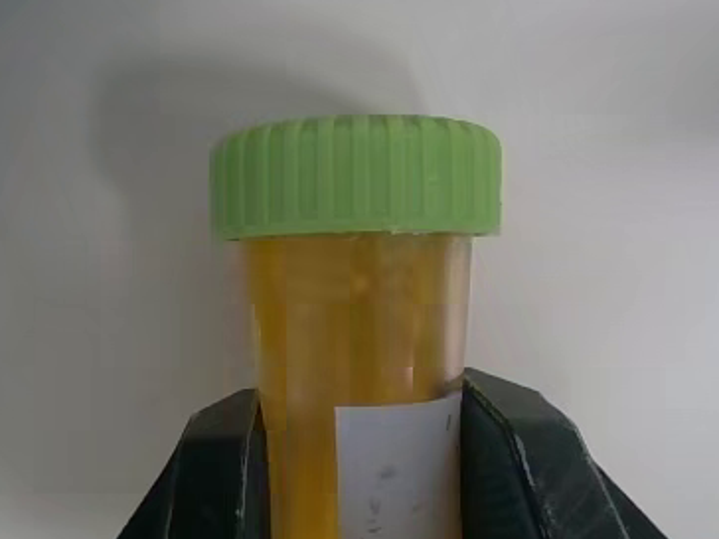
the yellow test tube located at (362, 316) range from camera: 3.2 inches
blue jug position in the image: blue jug not found
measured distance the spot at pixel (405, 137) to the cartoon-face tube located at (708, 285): not found
